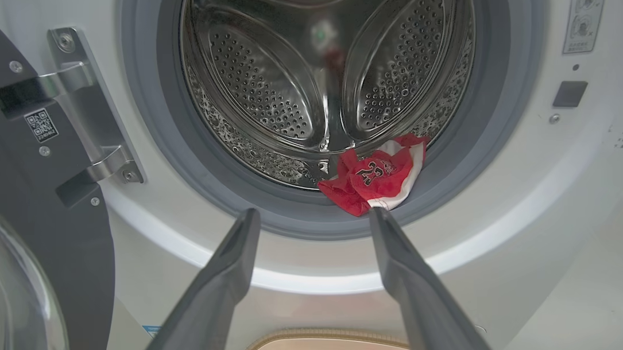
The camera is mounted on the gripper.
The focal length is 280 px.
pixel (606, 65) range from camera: 21.1 cm
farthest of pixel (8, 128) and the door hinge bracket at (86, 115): the door hinge bracket at (86, 115)
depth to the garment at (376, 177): 29.8 cm
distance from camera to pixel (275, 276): 34.5 cm
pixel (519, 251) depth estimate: 31.4 cm
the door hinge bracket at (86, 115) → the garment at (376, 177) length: 27.6 cm
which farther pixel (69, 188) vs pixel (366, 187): pixel (366, 187)
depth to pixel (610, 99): 21.7 cm
